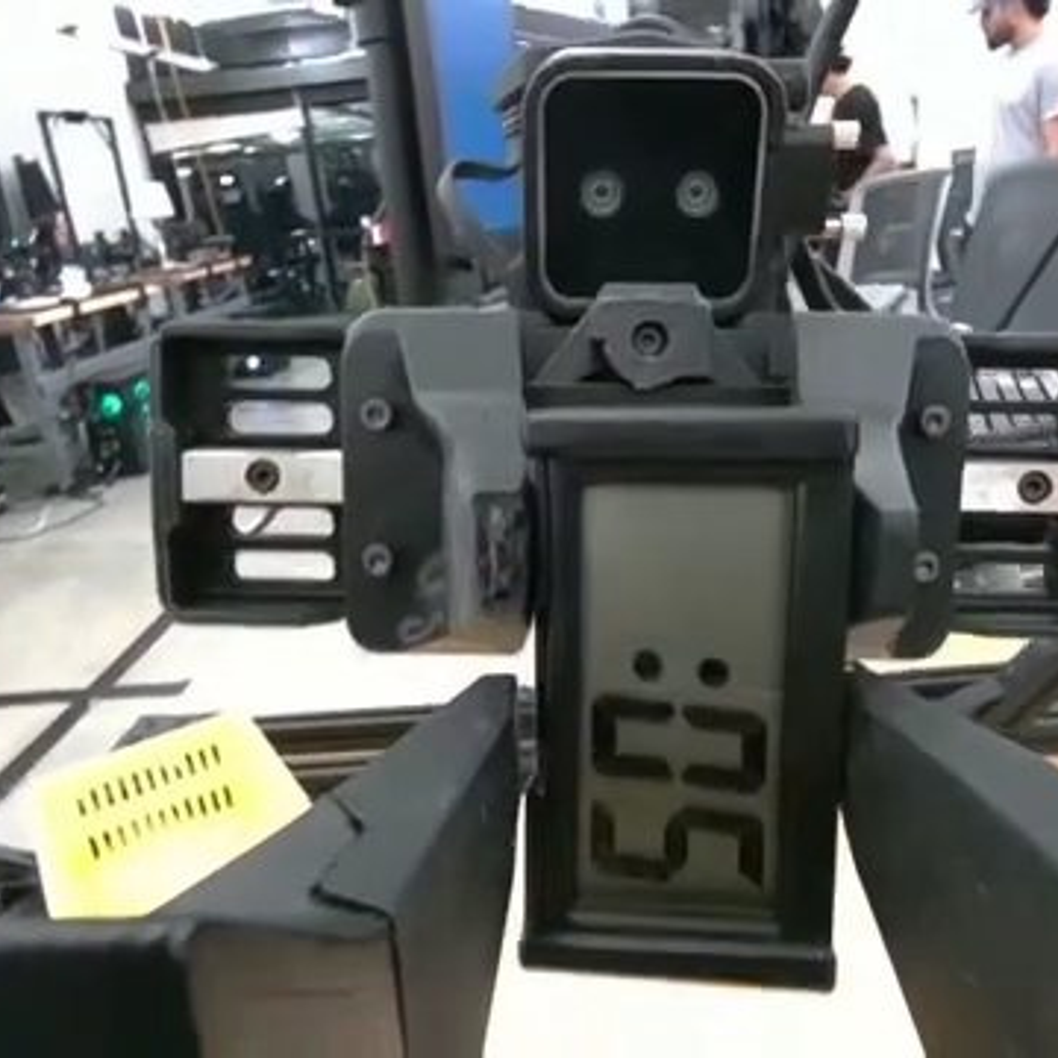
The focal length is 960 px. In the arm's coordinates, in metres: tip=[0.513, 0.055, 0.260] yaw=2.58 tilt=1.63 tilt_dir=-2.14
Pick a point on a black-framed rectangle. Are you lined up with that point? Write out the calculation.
Black-framed rectangle: pixel (677, 721)
Where the gripper would land if lowered vertically: (668, 704)
Error right in the picture ≈ 0.001 m
Error up in the picture ≈ -0.007 m
Picture right, in the arm's axes = (cos(yaw), sin(yaw)) = (cos(2.58), sin(2.58)) = (-0.846, 0.533)
Picture up, in the arm's axes = (-sin(yaw), cos(yaw)) = (-0.533, -0.846)
Move = error right · picture right + error up · picture up = 0.001 · (-0.846, 0.533) + (-0.007) · (-0.533, -0.846) = (0.003, 0.006) m
Target = tip + move = (0.513, 0.055) + (0.003, 0.006) = (0.516, 0.061) m
Length of the move = √(0.003² + 0.006²) = 0.007 m
Lined up (within 0.02 m)? 0.007 < 0.02, so yes
